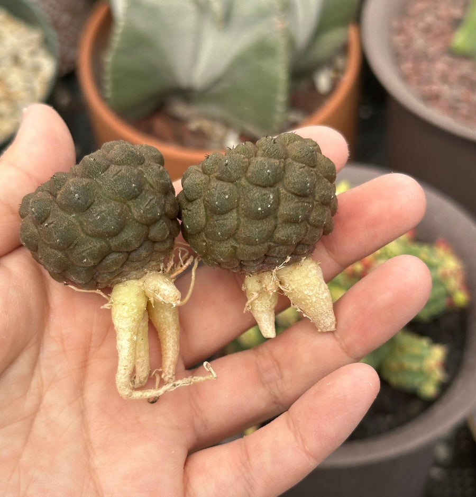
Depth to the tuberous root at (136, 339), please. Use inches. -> 9.6 inches
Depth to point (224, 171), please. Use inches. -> 9.0 inches
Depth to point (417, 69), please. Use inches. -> 13.9 inches
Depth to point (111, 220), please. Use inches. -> 8.9 inches
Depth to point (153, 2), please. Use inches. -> 12.2 inches
